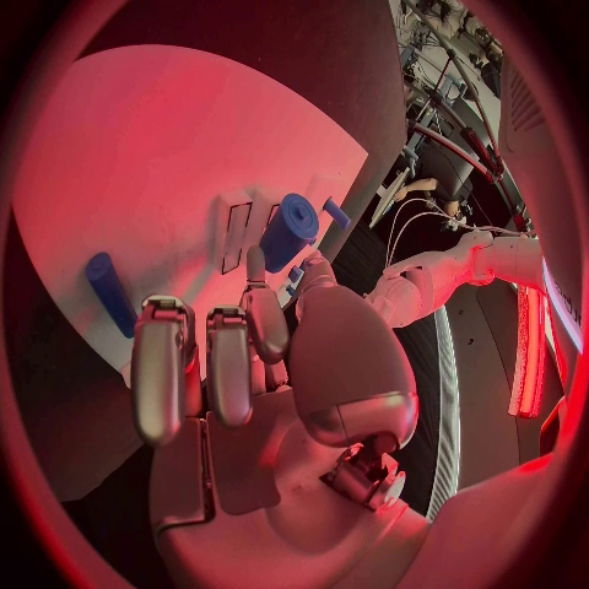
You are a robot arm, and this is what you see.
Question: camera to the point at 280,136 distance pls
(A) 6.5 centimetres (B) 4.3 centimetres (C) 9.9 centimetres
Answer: (C) 9.9 centimetres

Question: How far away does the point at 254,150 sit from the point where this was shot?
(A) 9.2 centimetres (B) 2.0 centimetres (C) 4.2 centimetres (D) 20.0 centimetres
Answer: (A) 9.2 centimetres

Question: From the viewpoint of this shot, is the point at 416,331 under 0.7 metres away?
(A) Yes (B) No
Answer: (B) No

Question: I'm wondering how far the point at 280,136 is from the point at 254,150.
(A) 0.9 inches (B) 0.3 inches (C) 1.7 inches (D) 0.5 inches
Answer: (A) 0.9 inches

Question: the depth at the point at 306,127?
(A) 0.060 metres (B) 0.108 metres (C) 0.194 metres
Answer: (B) 0.108 metres

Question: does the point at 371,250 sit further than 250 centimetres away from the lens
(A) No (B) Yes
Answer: (A) No

